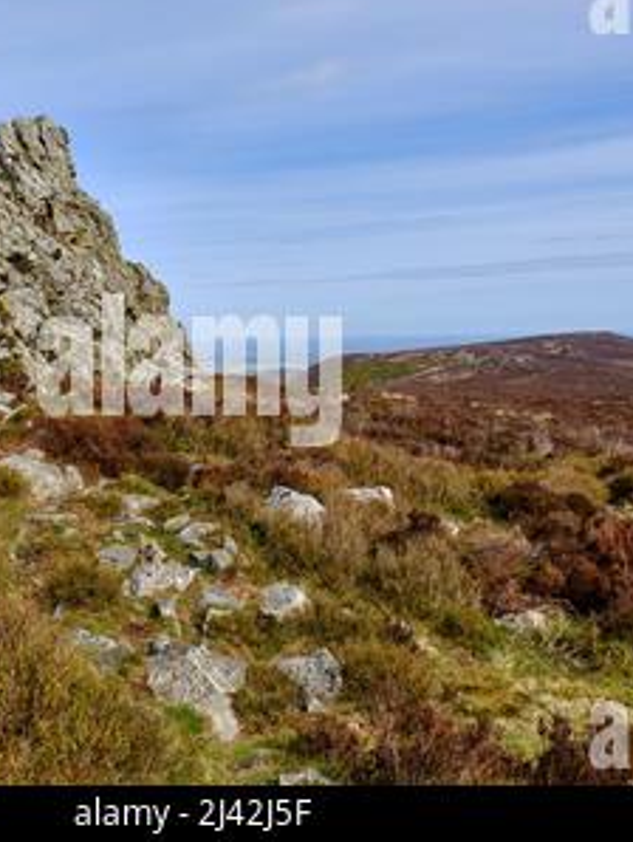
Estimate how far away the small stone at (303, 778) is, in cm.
587.1
